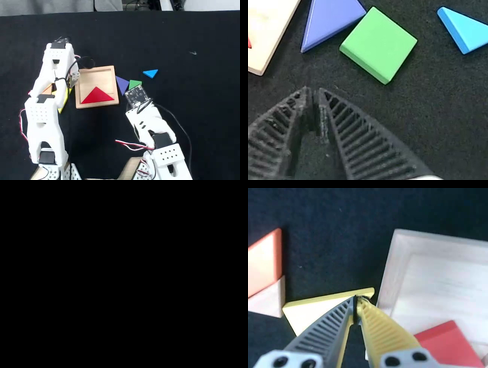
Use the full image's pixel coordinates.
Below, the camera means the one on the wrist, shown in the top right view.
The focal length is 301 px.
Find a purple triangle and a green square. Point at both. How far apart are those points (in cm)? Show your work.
Purple triangle: at (328, 6), depth ≈ 18.2 cm
Green square: at (379, 44), depth ≈ 17.9 cm
Difference in the image plane ≈ 3.8 cm
Depth difference = 18.2 - 17.9 = 0.3 cm
Total distance = √(difference in the image plane² + depth difference²) = √(3.8² + 0.3²) = 3.8 cm
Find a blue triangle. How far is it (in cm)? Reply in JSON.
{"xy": [467, 30], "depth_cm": 19.9}
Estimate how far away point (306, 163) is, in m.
0.155
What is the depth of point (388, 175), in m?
0.089
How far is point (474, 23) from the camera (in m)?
0.202
